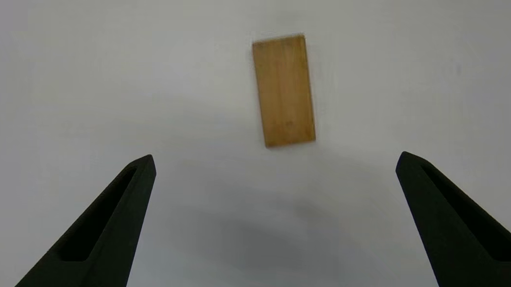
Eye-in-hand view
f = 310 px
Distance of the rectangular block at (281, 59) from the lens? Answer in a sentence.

The camera is 20.0 cm from the rectangular block at (281, 59).

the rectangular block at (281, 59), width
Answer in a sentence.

I'd put it at 3.3 cm.

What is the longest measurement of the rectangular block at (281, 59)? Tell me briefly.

Maybe 6.7 cm.

